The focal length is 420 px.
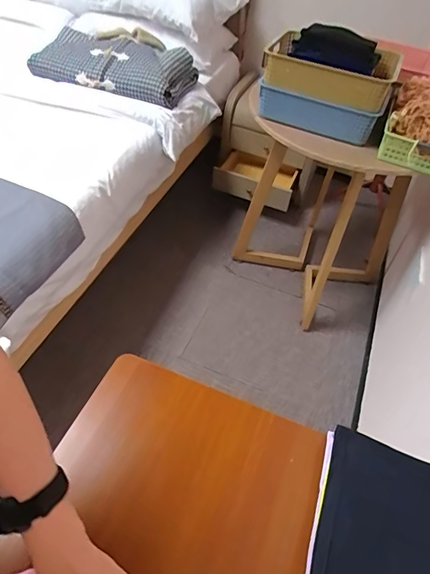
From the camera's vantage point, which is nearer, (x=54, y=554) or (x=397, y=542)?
(x=54, y=554)

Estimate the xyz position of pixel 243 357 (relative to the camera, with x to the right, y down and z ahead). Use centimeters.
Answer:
(11.2, 28.1, 165.4)

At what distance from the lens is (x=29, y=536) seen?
40.2cm

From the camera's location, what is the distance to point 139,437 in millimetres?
681

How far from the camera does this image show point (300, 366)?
5.003 feet

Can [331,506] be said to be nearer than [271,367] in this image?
Yes

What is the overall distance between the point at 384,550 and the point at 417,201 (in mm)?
1094

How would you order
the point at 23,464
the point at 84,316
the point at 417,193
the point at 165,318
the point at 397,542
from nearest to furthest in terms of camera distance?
the point at 23,464 → the point at 397,542 → the point at 417,193 → the point at 165,318 → the point at 84,316

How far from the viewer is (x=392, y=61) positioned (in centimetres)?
123.8

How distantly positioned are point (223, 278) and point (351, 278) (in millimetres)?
582

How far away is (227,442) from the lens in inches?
25.37

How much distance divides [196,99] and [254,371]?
113.1 cm

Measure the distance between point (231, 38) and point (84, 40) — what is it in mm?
772

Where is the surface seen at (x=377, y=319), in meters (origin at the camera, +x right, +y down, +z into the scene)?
(0.681, 0.136, 1.747)

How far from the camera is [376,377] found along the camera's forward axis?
1.729 meters

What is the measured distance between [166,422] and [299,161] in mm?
1708

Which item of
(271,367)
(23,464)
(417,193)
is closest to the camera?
(23,464)

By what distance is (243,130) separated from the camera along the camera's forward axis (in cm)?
213.4

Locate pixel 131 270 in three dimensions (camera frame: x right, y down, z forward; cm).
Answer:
(-41.1, -8.1, 205.3)

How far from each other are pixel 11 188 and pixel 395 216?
126.4 cm

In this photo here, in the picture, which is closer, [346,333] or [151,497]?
[151,497]

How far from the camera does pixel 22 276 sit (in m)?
1.009

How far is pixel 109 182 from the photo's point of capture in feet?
4.243
